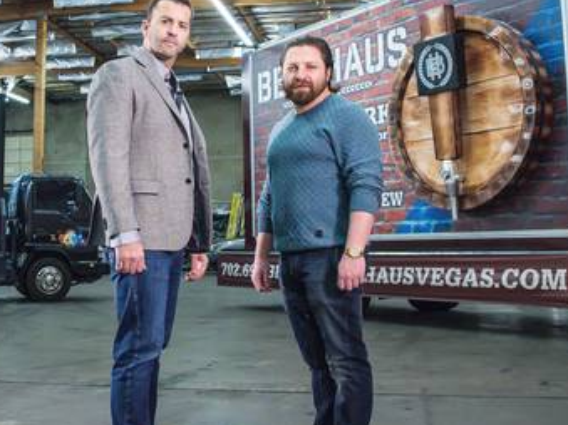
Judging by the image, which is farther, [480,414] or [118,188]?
[480,414]

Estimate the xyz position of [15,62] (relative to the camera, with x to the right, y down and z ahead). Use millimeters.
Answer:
(-8014, -4481, 22368)

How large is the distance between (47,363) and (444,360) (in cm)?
282

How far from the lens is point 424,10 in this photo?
24.2 ft

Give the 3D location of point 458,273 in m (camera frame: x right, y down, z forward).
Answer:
(1.48, 0.52, 7.05)

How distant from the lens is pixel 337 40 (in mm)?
8414

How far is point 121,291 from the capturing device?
2.57 metres

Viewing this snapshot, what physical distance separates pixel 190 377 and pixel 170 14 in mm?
2877

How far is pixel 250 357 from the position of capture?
5.85 metres

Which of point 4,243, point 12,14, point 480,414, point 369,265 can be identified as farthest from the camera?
point 12,14

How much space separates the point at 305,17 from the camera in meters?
19.2

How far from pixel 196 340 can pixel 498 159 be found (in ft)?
9.71

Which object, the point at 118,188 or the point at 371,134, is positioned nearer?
the point at 118,188

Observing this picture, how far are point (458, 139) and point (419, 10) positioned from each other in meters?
1.34

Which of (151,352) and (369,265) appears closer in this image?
(151,352)

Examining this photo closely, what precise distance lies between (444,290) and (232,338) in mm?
1928

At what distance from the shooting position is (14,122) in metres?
27.8

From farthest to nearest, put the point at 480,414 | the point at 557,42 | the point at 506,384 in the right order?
the point at 557,42, the point at 506,384, the point at 480,414

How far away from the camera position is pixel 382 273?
774 cm

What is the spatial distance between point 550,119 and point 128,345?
191 inches

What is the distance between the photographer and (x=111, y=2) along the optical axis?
15632 mm

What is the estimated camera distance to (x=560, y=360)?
578 cm

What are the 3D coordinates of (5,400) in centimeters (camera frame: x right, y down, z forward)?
(-153, 104, 421)
